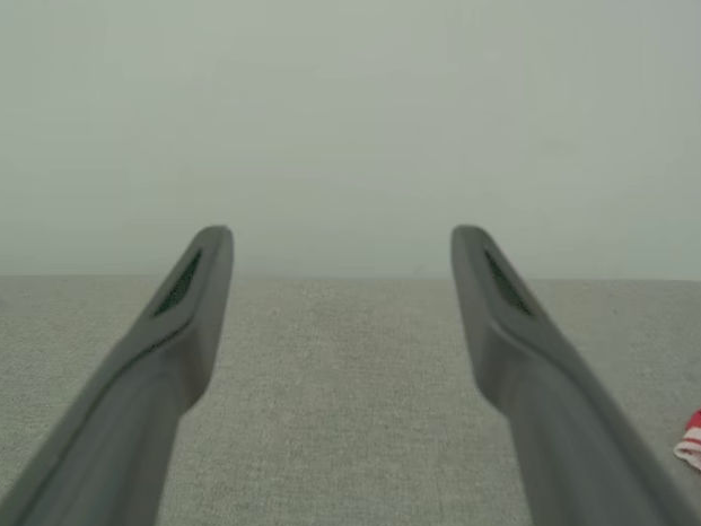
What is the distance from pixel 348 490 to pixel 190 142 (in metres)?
0.484

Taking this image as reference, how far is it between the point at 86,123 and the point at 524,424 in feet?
2.267

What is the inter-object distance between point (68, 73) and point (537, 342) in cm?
68.9

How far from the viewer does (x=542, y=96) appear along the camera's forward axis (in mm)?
581

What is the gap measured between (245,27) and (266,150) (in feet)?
0.457

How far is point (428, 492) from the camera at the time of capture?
0.909 ft

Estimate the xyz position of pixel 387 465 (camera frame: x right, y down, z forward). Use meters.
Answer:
(0.019, 0.103, 0.292)

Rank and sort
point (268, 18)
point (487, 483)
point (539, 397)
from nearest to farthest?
point (539, 397)
point (487, 483)
point (268, 18)

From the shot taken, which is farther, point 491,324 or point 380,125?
point 380,125

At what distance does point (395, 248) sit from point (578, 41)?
30.5cm

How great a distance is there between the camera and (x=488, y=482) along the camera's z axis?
0.282 meters

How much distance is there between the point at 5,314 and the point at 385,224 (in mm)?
403

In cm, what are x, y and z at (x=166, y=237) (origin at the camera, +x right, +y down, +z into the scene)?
(-23.9, -3.4, 70.4)

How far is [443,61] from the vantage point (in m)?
0.574

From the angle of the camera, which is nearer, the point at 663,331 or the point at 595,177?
the point at 663,331

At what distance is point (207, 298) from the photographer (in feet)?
0.294

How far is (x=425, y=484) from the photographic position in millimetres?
282

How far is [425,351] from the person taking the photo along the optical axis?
377 millimetres

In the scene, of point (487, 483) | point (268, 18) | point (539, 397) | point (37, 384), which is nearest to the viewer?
point (539, 397)

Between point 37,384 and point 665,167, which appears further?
point 665,167

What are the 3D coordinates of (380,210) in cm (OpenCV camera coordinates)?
(3.6, -6.4, 65.8)

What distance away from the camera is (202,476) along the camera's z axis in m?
0.287

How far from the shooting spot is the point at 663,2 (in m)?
0.529
